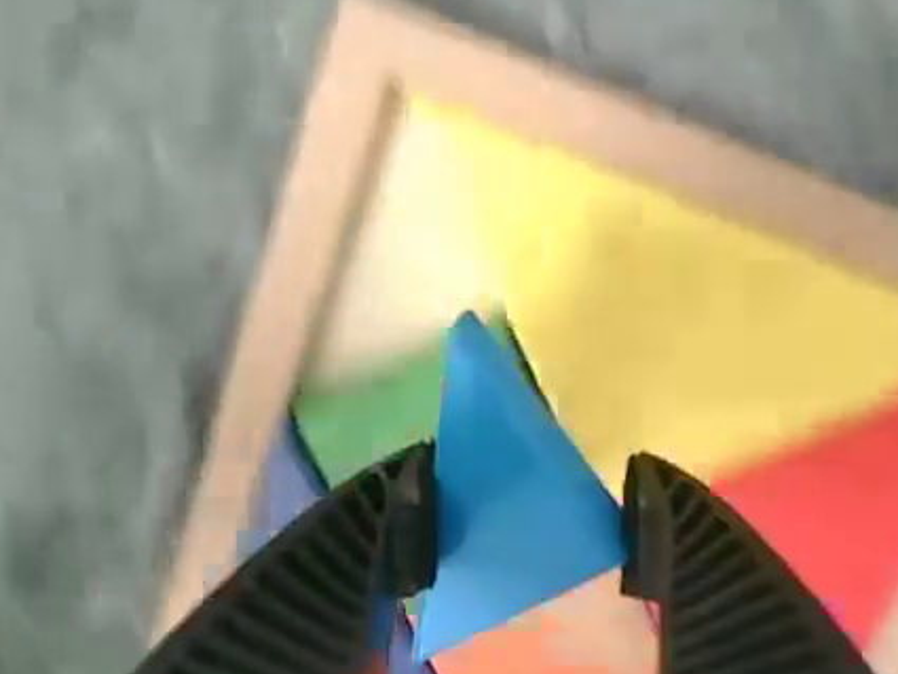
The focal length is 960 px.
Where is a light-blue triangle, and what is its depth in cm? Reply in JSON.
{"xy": [529, 522], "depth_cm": 11.9}
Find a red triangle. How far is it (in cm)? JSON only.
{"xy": [848, 501], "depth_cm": 14.9}
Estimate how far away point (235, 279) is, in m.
0.151
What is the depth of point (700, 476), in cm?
14.9
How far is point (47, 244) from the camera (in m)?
0.151
